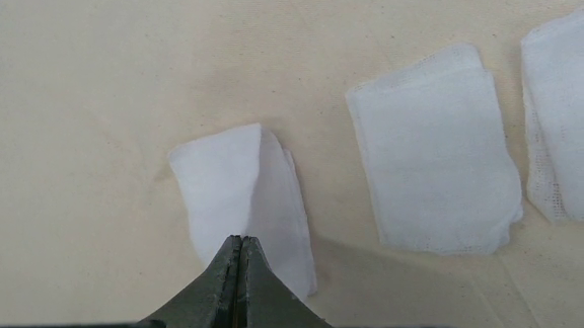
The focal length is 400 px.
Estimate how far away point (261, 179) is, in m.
0.172
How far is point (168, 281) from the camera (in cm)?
20.6
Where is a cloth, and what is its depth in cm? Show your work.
Pixel: (443, 175)
Edge pixels: (415, 65), (460, 252)
Apparent size = √((460 − 415)² + (252 − 65)²) = 192 px
Actual size ≈ 7.1 cm
Depth = focal length × actual size ÷ apparent size = 400 × 7.1 ÷ 192 = 14.8 cm
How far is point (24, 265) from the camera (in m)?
0.258
